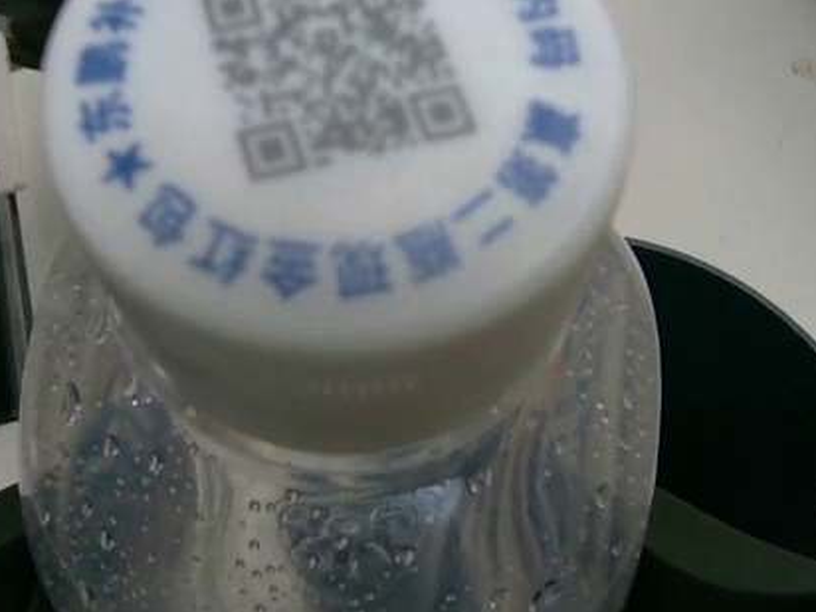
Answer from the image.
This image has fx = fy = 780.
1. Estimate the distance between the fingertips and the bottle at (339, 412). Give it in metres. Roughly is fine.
0.09 m
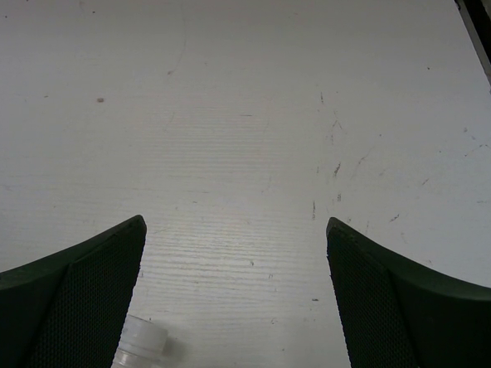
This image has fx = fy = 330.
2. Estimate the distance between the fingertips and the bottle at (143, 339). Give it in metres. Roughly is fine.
0.09 m
